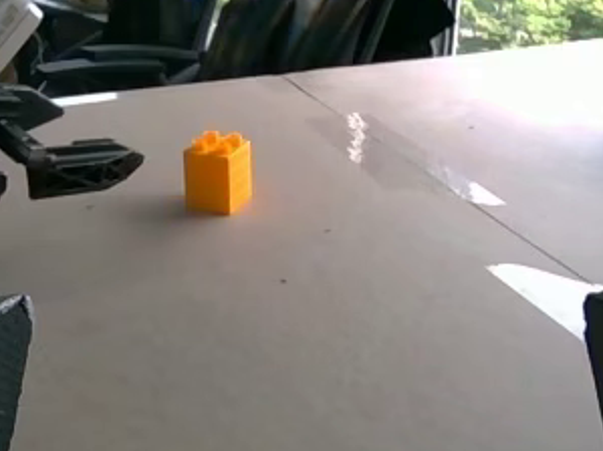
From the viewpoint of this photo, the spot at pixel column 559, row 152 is 23 inches away.
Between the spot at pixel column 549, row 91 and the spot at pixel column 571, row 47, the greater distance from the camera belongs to the spot at pixel column 571, row 47.
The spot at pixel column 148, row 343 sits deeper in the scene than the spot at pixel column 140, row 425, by 2 inches.
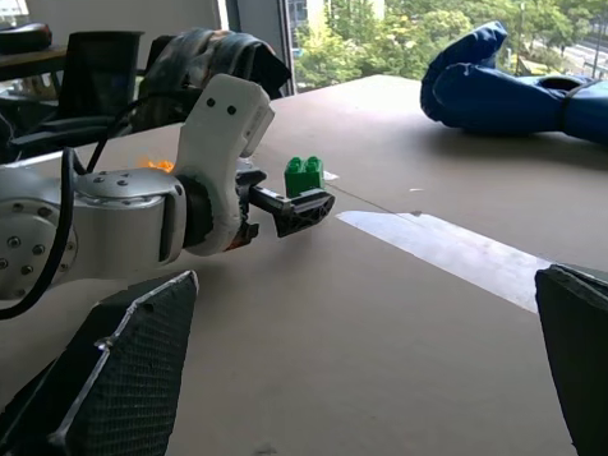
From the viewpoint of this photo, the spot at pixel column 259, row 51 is 42 inches away.
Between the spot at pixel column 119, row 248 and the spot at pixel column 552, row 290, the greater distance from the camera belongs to the spot at pixel column 119, row 248.
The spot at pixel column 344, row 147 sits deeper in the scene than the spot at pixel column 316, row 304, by 11 inches.
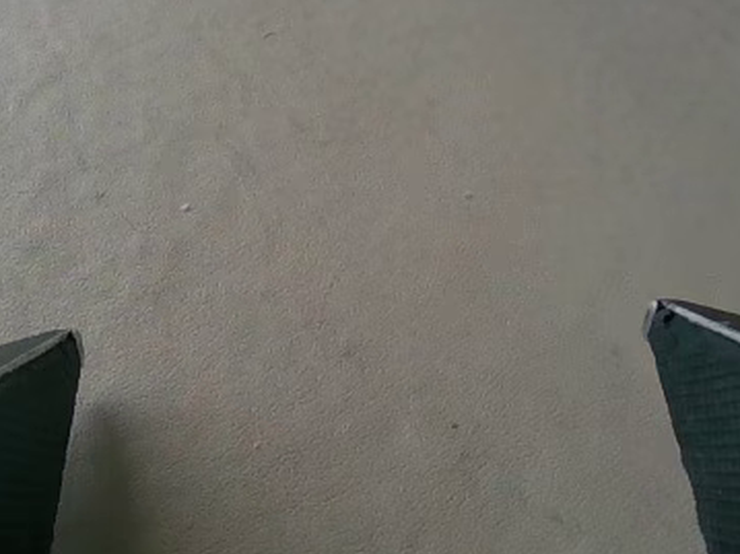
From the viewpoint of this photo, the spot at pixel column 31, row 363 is 3 inches away.
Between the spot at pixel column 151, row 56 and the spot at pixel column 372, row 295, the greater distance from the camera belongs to the spot at pixel column 151, row 56.
